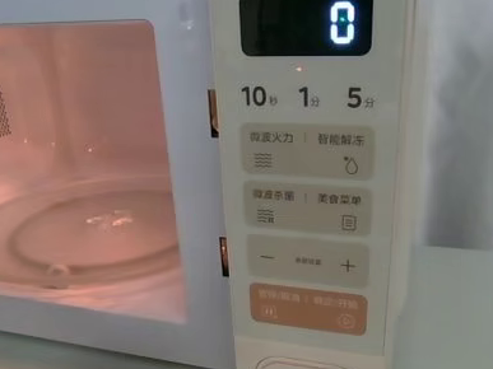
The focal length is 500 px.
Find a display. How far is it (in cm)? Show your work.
Pixel: (291, 23)
Opposite edges: (241, 21), (371, 21)
Size in the image = 371 − 241 = 130 px
Actual size ≈ 5.1 cm
Depth = focal length × actual size / size in the image = 500 × 5.1 / 130 = 19.6 cm
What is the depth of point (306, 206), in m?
0.22
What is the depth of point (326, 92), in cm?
20.2
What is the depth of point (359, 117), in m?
0.20
